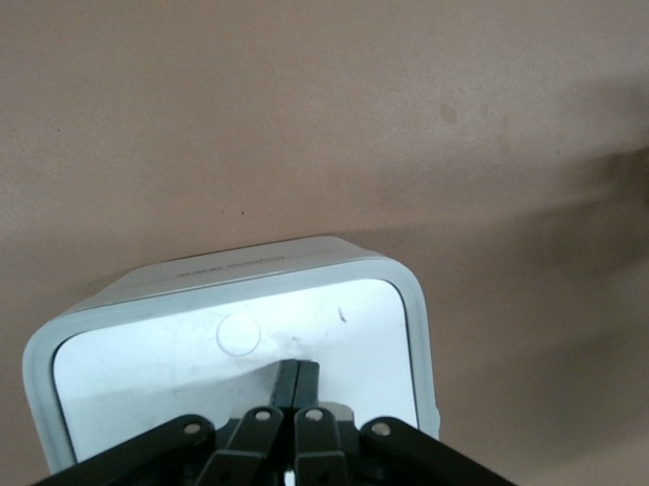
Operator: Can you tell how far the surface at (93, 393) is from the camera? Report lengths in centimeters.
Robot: 14.1 centimeters
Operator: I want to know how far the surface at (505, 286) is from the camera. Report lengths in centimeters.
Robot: 29.8 centimeters
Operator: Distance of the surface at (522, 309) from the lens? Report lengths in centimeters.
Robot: 30.4 centimeters
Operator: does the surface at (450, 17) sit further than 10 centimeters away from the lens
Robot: Yes
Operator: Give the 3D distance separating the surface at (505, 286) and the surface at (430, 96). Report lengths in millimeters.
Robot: 147 millimeters
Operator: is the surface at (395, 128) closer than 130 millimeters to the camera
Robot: No
